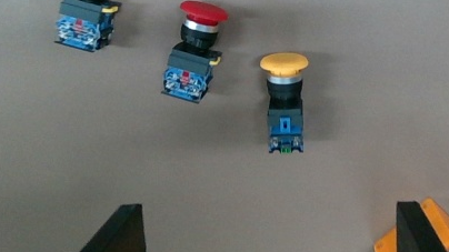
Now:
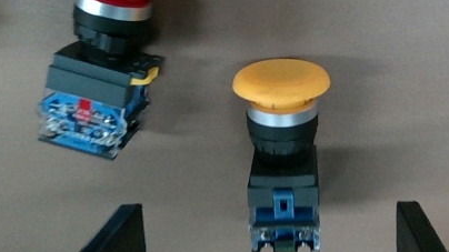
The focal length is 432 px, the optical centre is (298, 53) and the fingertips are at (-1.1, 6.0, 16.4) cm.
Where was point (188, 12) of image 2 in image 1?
[235, 28]
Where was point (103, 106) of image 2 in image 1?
[195, 74]
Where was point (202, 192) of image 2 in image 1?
[240, 126]
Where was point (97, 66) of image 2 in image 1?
[192, 54]
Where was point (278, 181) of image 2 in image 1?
[282, 112]
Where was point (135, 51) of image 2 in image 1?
[209, 48]
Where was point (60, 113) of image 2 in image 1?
[173, 79]
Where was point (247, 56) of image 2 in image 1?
[265, 51]
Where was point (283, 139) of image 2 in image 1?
[285, 90]
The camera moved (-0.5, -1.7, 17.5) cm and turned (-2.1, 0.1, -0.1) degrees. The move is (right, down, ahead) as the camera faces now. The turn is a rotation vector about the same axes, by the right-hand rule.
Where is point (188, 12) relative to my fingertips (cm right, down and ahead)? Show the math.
In image 1: (235, 28)
Lens distortion: small
With the camera's turn undone = (235, 28) rotated by (2.1, -0.1, 0.1) degrees = (234, 12)
Shift in x = 234 − 188 = 46 px
Pixels from centre = 234 − 298 = -64 px
Depth = (focal length × move right − pixels from centre × move ahead) ÷ shift = (432 × (-0.5) − (-64) × 17.5) ÷ 46 = (-216 − (-1120)) ÷ 46 = 904 ÷ 46 = 19.7 cm
Right of the camera = (x − centre x) × depth ÷ focal length = (188 − 298) × 19.7 ÷ 432 = -5.0 cm
Down from the camera = (y − centre y) × depth ÷ focal length = (12 − 53) × 19.7 ÷ 432 = -1.9 cm
Offset = (right, down, depth) − fingertips = (-5.0, -1.9, 19.7) − (-1.1, 6.0, 16.4) = (-3.9, -7.9, 3.3) cm
Would the fingertips close on that exact spot? no
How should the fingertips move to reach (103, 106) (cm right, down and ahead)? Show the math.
In image 1: (195, 74)
Lens distortion: small
With the camera's turn undone = (195, 74) rotated by (2.1, -0.1, 0.1) degrees = (194, 58)
Shift in x = 194 − 103 = 91 px
Pixels from centre = 194 − 298 = -104 px
Depth = (focal length × move right − pixels from centre × move ahead) ÷ shift = (432 × (-0.5) − (-104) × 17.5) ÷ 91 = (-216 − (-1820)) ÷ 91 = 1604 ÷ 91 = 17.6 cm
Right of the camera = (x − centre x) × depth ÷ focal length = (103 − 298) × 17.6 ÷ 432 = -7.9 cm
Down from the camera = (y − centre y) × depth ÷ focal length = (106 − 53) × 17.6 ÷ 432 = 2.2 cm
Offset = (right, down, depth) − fingertips = (-7.9, 2.2, 17.6) − (-1.1, 6.0, 16.4) = (-6.8, -3.8, 1.2) cm
Would the fingertips close on that exact spot? no
